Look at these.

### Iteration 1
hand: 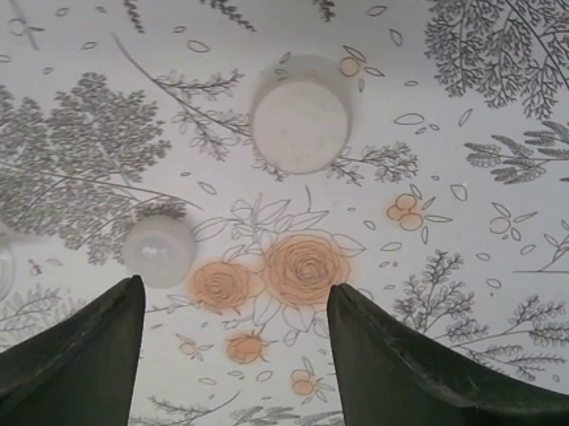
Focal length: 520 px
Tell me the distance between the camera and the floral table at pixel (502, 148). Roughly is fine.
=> about 21 centimetres
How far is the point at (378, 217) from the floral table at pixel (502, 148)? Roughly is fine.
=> about 6 centimetres

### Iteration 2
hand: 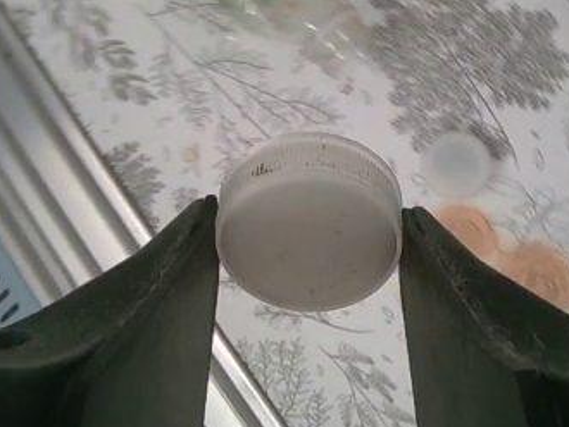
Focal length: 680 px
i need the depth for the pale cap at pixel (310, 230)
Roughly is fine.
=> about 13 centimetres
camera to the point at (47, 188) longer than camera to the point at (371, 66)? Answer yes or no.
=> yes
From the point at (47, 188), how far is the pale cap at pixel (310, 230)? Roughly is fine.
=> about 32 centimetres

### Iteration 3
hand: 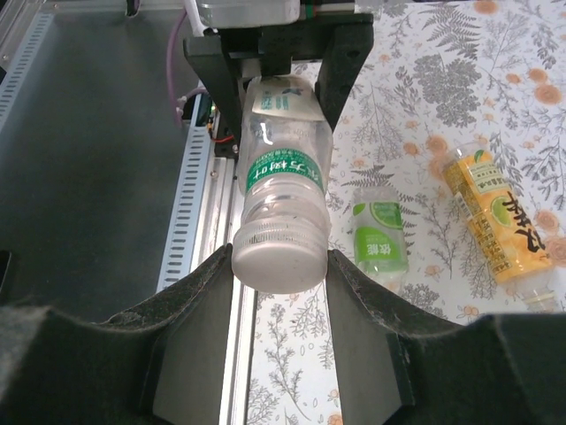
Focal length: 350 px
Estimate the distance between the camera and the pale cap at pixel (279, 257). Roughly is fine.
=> about 13 centimetres

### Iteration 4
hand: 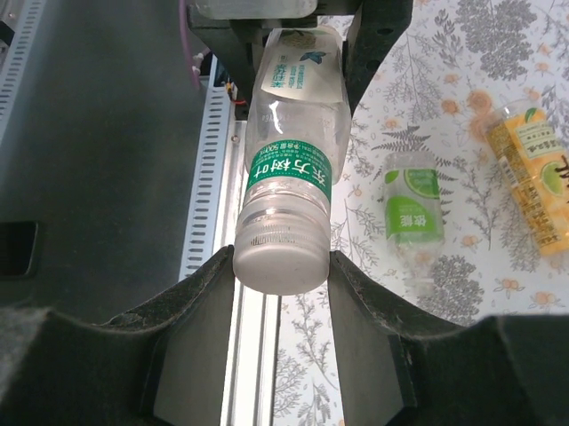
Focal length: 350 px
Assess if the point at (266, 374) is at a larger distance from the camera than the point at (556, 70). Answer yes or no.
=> no
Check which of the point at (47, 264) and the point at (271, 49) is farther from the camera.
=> the point at (47, 264)
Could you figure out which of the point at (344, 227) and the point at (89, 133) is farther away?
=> the point at (89, 133)

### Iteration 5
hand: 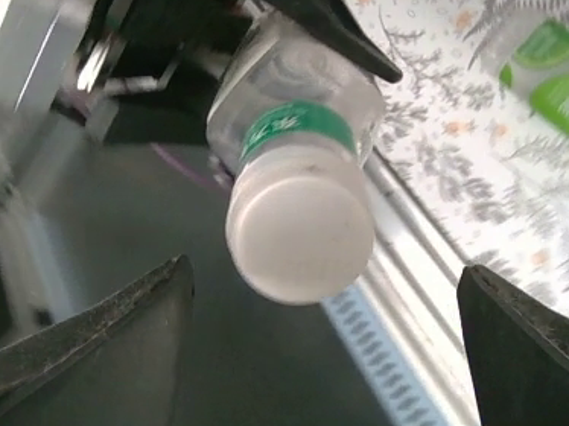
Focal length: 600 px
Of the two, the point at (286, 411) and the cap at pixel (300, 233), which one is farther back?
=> the point at (286, 411)
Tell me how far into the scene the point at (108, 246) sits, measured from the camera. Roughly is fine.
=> about 80 centimetres
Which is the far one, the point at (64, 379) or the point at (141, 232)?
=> the point at (141, 232)
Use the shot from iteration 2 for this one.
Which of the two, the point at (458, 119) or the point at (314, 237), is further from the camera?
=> the point at (458, 119)
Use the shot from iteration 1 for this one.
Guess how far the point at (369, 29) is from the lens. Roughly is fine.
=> about 20 centimetres
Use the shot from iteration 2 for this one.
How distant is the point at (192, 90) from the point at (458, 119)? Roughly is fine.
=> about 15 centimetres
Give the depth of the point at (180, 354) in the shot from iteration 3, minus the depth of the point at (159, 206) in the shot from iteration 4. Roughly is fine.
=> -41 centimetres
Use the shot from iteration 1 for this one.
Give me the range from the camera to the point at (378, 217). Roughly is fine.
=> about 23 centimetres
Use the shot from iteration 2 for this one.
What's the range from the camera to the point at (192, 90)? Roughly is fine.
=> about 37 centimetres
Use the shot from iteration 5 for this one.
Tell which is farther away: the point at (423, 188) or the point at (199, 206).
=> the point at (199, 206)
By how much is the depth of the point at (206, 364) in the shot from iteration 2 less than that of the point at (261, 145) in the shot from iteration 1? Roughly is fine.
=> 7 centimetres
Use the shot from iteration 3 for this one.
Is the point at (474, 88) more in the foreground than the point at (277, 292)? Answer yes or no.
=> no
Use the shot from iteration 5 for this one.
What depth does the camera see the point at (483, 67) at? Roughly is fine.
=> about 49 centimetres
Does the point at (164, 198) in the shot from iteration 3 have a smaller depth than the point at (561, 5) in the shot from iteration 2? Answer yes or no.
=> no
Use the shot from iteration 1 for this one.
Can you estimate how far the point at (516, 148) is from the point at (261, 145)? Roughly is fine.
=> about 10 centimetres
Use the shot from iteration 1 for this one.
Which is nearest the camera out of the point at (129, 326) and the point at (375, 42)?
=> the point at (129, 326)
